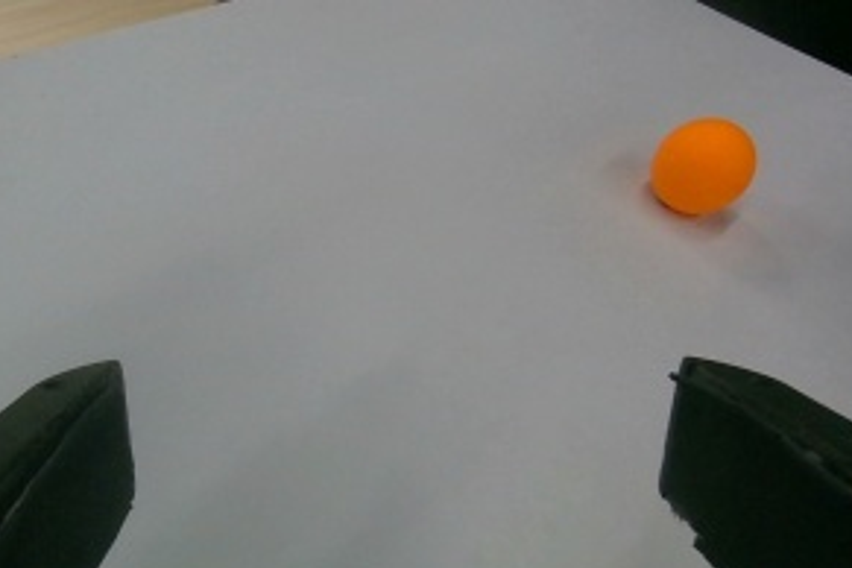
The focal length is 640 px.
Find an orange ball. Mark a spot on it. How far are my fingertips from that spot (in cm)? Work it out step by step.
Where the fingertips would meet: pixel (388, 393), depth: about 11.4 cm
Orange ball: pixel (707, 153), depth: about 25.9 cm
Ahead = object depth - fingertip depth = 25.9 - 11.4 = 14.5 cm
Right of the fingertips: about 14.3 cm
Down from the fingertips: about -8.9 cm
Total distance = sqrt(ahead^2 + right^2 + down^2) = sqrt(14.5^2 + 14.3^2 + (-8.9)^2) = 22.2 cm
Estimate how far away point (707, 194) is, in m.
0.264
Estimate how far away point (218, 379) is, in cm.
20.5
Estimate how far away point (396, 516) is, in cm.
18.5
